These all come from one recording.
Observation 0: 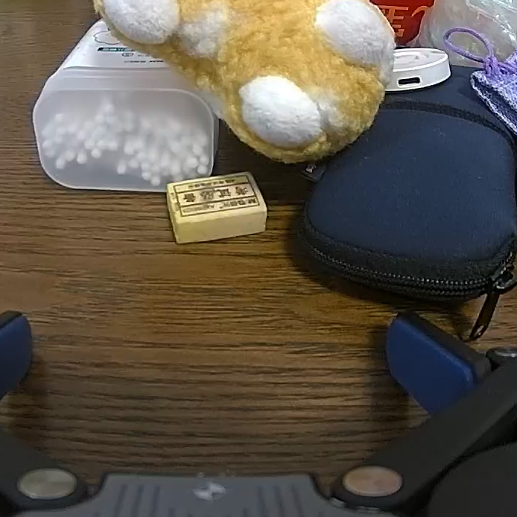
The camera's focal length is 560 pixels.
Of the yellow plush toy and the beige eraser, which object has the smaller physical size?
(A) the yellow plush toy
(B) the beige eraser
B
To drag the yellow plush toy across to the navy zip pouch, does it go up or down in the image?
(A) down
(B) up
A
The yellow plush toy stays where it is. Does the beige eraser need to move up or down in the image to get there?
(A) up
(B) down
A
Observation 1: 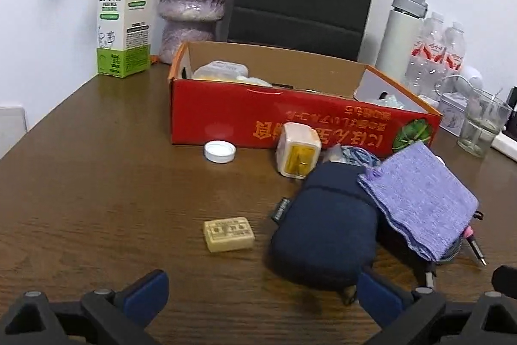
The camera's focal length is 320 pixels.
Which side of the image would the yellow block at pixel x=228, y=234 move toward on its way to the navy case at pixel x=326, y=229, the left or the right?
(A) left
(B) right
B
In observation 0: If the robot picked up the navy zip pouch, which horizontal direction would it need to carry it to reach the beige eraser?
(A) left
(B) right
A
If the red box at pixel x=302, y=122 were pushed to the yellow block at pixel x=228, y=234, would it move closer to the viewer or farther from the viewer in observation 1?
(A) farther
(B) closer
B
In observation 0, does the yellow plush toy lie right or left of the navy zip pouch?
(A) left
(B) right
A
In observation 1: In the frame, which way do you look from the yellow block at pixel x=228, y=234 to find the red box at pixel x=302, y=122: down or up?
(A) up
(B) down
A
